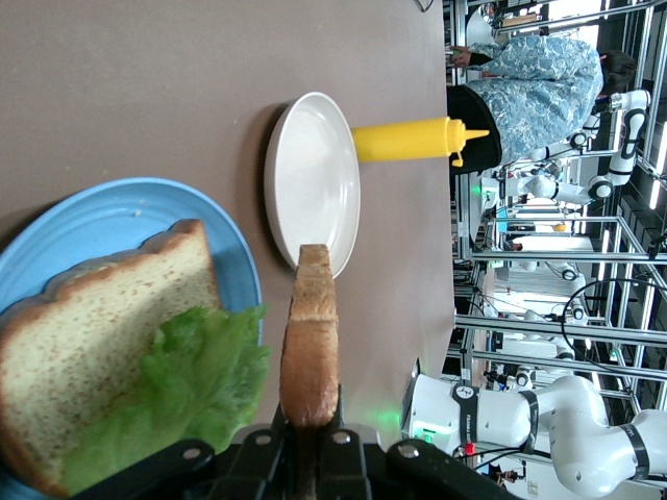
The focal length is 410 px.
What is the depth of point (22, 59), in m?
0.196
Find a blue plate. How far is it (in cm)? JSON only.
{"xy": [109, 218], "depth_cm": 23.5}
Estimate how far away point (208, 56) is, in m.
0.314
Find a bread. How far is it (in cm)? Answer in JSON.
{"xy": [309, 361], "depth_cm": 13.3}
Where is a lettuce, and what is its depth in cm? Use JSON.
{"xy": [200, 385], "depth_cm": 25.4}
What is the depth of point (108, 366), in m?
0.219
